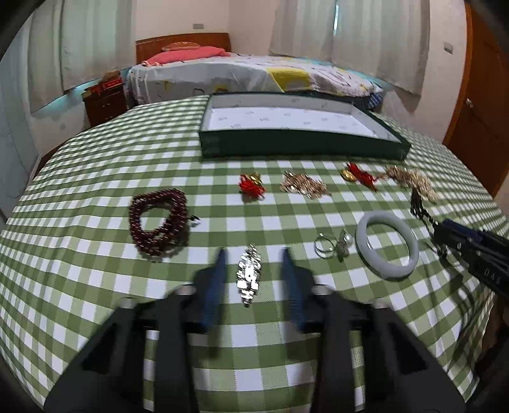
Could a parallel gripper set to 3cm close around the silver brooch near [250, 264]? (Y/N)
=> Y
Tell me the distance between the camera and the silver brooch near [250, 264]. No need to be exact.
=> about 13cm
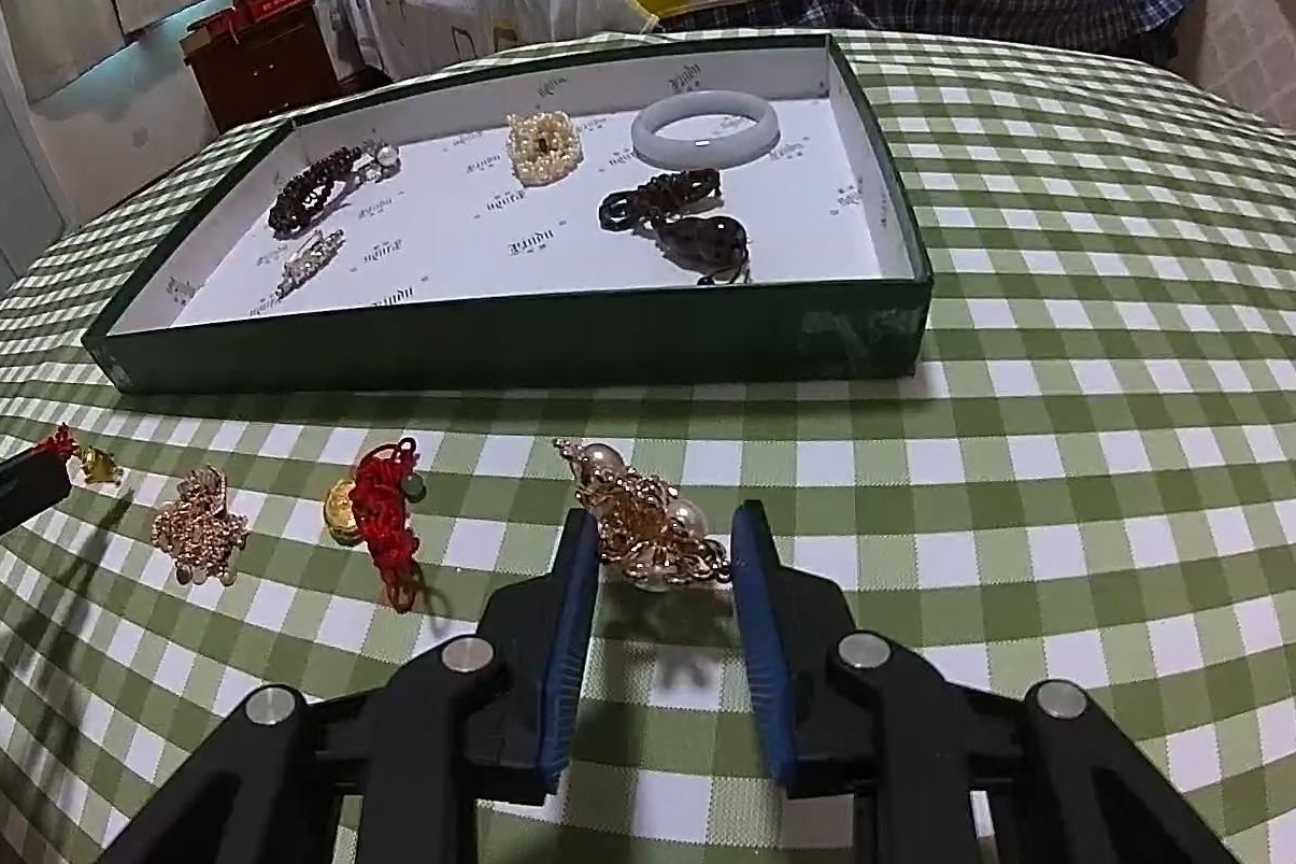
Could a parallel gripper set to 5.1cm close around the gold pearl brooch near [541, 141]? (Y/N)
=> Y
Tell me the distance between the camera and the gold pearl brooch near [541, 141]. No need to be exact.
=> about 30cm
